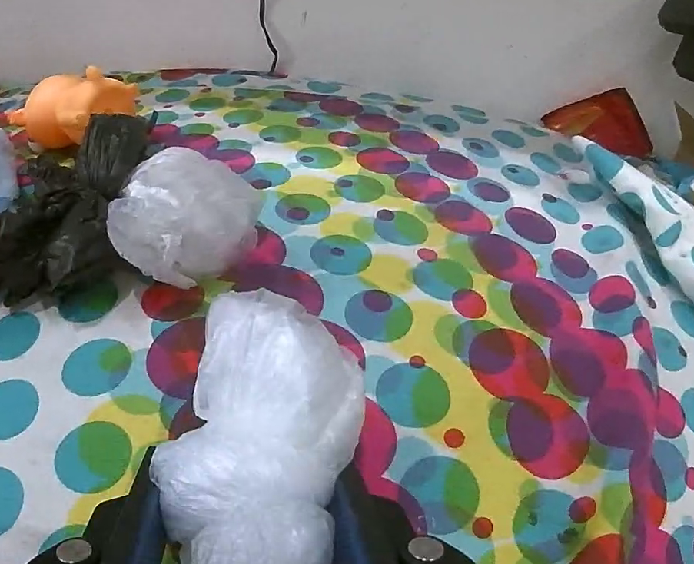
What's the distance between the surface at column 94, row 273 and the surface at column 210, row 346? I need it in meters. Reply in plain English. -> ~0.077 metres
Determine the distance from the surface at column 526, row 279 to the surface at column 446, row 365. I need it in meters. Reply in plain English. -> About 0.065 metres apart.
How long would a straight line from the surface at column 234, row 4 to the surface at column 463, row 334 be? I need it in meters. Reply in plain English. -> The distance is about 0.284 metres.
